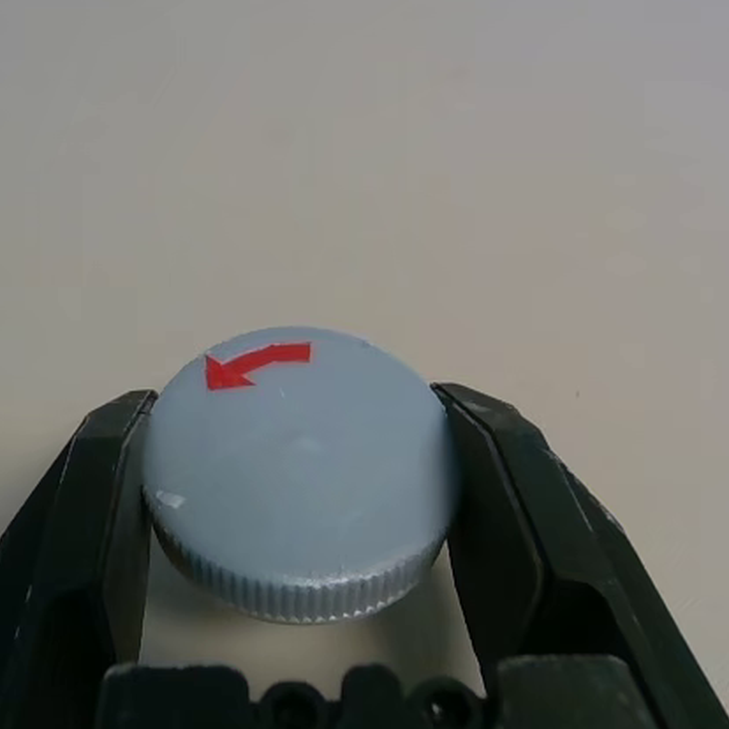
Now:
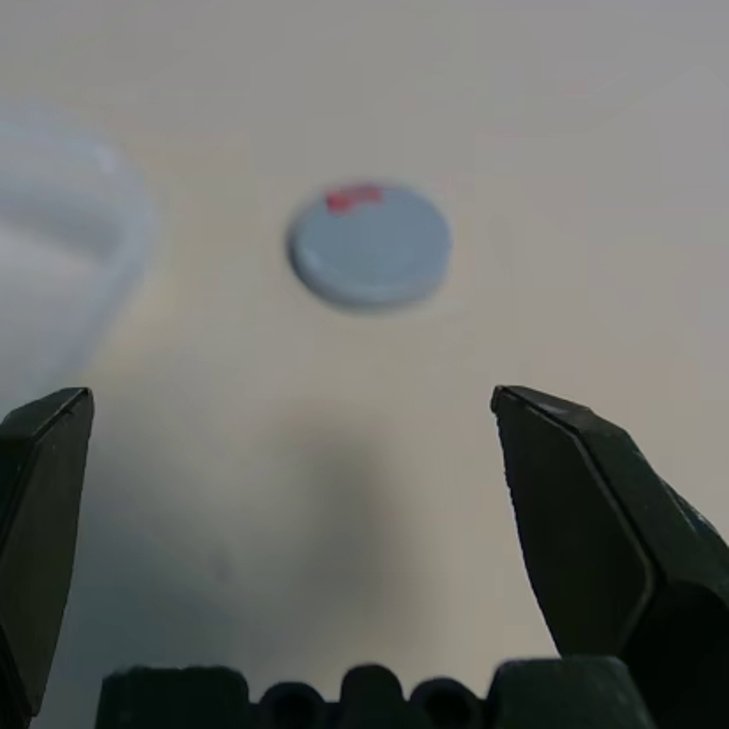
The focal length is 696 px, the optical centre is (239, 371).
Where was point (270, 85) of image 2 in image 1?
[76, 239]
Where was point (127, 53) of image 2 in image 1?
out of view
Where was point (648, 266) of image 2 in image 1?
[697, 409]
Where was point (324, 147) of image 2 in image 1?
[171, 314]
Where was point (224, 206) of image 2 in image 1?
[30, 441]
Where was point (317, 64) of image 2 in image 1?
[138, 200]
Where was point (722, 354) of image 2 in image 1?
out of view
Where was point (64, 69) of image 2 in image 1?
out of view
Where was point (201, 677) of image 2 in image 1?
on the gripper
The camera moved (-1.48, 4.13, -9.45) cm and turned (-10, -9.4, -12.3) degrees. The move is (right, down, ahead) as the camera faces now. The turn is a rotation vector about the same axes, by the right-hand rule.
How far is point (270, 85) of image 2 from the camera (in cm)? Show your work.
Same point in image 1: (76, 239)
Lens distortion: small
With the camera's turn undone = (76, 239) rotated by (10, 9.4, 12.3) degrees = (233, 91)
Disparity in x = 233 - 270 = -37 px
Pixels from centre = 233 - 239 = -6 px
Depth = (focal length × move right - pixels from centre × move ahead) / disparity = (696 × (-1.48) - (-6) × (-9.45)) / (-37) = (-1030.08 - 56.7) / (-37) = -1086.78 / (-37) = 29.4 cm
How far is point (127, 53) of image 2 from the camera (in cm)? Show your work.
Same point in image 1: out of view, so can't triangulate
Estimated depth ≈ 31.8 cm
